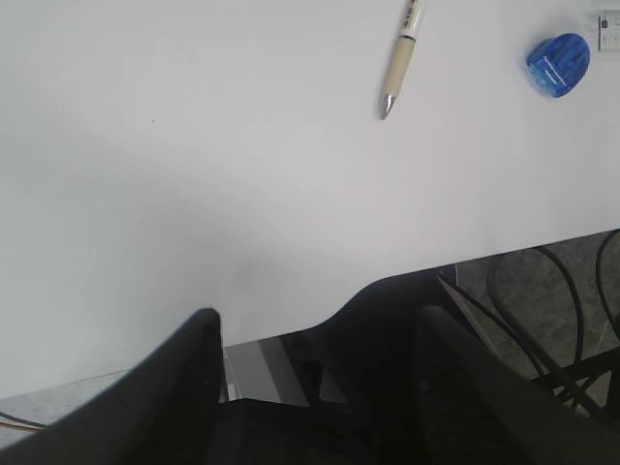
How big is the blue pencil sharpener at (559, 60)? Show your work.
Real size ≈ 3.7 cm
Edges: (545, 41), (576, 83)
Size in pixels = √((576 - 545)² + (83 - 41)²) = 52 px
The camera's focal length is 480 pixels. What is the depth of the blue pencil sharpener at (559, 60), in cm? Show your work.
Depth = focal length · real size / size in pixels = 480 · 3.7 / 52 = 34.2 cm
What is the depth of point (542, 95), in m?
0.353
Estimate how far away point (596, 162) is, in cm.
37.1
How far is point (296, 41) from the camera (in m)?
0.307
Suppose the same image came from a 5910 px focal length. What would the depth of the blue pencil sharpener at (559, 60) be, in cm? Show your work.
Depth = focal length · real size / size in pixels = 5910 · 3.7 / 52 = 420.5 cm
